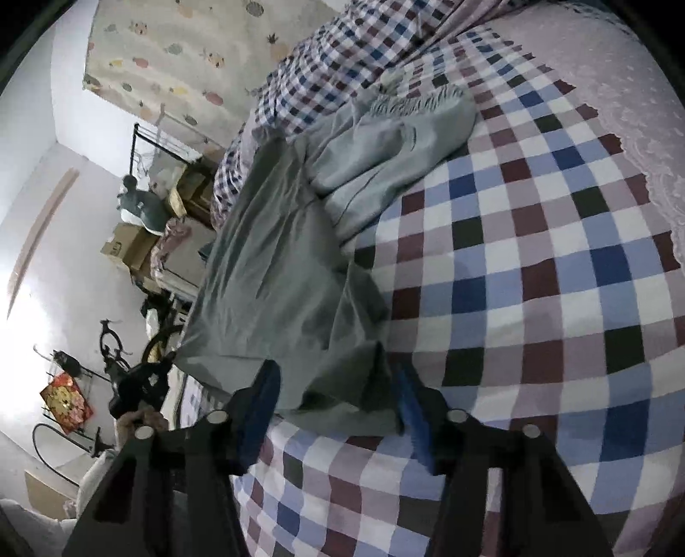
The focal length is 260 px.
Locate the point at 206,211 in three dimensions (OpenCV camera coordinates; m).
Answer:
(-0.796, -0.514, 1.383)

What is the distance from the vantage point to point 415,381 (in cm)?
9.9

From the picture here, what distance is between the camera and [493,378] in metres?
0.120

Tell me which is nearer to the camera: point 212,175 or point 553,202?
point 553,202

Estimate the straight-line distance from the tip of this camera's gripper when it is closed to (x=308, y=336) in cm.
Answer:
10.7

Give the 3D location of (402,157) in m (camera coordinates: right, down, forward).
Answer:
(0.064, -0.137, 0.229)

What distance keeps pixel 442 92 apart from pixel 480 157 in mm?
134

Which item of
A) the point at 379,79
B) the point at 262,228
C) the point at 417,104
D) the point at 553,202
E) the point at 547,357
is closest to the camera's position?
the point at 547,357

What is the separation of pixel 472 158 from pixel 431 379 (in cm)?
18.8

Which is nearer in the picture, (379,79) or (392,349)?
(392,349)

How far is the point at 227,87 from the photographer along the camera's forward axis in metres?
0.931

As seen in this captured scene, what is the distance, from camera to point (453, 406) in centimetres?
12.8

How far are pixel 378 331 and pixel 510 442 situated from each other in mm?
139

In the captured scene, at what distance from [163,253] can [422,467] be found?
5.015 ft

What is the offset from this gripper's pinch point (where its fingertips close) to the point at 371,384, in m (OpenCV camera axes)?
(0.020, 0.020, 0.031)

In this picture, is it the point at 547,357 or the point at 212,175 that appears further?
the point at 212,175

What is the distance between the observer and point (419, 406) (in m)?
0.083

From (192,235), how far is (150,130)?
2.714 feet

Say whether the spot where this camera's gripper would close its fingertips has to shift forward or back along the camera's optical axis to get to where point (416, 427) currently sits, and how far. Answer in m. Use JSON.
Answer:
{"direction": "back", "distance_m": 0.049}

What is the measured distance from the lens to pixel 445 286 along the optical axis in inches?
6.72

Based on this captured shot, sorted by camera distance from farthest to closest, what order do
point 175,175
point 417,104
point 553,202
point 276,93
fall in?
point 175,175 → point 276,93 → point 417,104 → point 553,202

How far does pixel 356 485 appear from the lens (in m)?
0.130

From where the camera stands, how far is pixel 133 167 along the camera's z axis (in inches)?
49.71

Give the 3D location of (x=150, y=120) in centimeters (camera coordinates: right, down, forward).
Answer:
(-122.0, -114.1, 108.1)

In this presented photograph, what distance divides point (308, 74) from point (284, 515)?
83.0cm

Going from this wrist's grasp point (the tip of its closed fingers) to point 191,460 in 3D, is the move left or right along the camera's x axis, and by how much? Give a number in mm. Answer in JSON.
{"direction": "left", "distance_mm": 43}

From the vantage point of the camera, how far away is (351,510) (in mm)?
124
